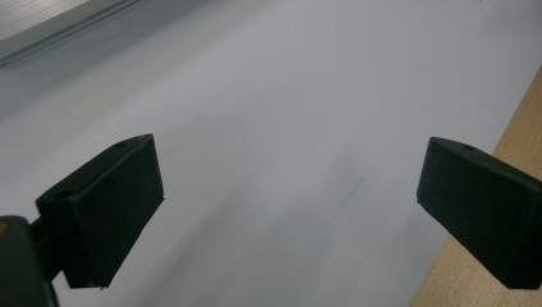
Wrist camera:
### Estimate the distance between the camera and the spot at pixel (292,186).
~138 mm

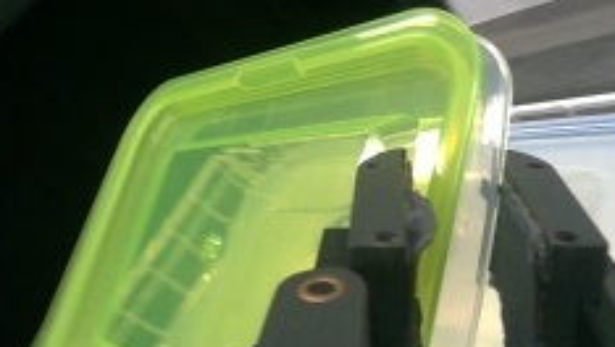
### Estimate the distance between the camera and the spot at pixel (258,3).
~1372 mm

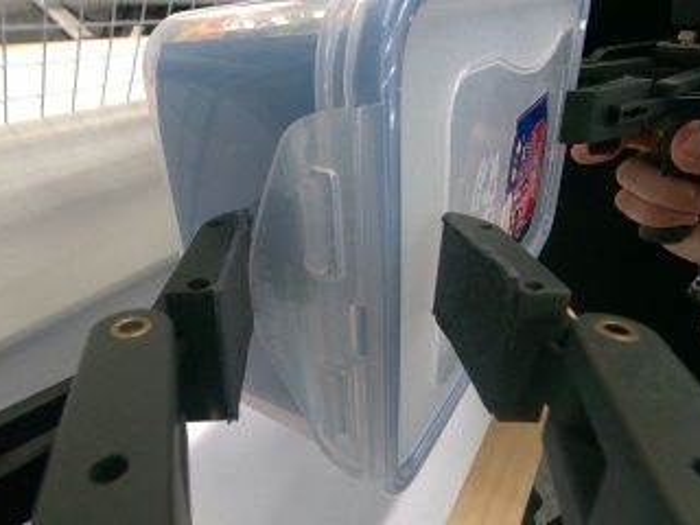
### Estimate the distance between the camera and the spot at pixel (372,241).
~107 mm

